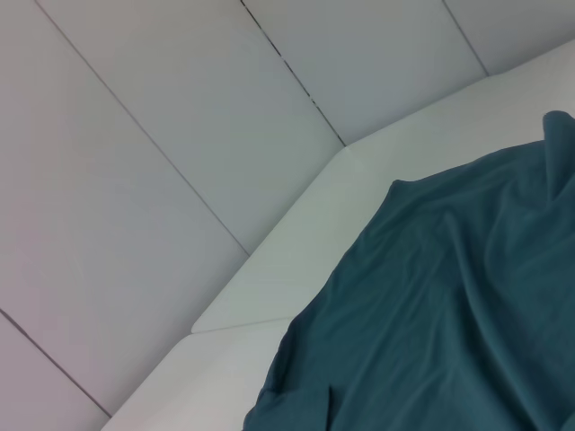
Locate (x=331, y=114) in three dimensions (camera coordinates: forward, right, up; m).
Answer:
(1.231, 0.087, 0.235)

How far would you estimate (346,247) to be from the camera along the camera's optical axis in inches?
30.42

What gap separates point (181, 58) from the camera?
104.8cm

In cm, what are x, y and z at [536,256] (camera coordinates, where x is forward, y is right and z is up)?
(47.5, 21.1, -3.3)

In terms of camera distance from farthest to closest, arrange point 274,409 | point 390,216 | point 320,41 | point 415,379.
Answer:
point 320,41 > point 390,216 > point 274,409 > point 415,379

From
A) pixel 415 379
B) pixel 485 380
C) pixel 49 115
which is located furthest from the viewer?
pixel 49 115

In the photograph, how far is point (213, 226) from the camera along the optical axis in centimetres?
105.8

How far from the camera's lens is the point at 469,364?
40.8cm

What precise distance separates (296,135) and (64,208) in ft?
1.707

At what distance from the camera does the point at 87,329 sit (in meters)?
0.892

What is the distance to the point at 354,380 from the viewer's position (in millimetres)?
501

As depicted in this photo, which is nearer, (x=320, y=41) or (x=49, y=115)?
(x=49, y=115)

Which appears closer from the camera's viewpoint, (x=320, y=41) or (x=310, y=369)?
(x=310, y=369)

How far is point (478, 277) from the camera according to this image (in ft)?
1.635

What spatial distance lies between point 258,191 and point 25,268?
46.3cm

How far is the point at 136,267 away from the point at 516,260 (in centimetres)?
66.4

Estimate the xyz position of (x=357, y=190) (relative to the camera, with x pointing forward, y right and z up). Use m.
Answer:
(0.951, 0.113, 0.048)

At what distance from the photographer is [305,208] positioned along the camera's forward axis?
1.075 meters

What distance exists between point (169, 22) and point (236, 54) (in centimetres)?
15.2

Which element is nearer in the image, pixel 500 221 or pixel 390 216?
pixel 500 221

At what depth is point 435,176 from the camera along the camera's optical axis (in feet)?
2.476

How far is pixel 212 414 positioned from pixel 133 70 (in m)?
0.633

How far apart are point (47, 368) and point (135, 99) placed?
0.475m
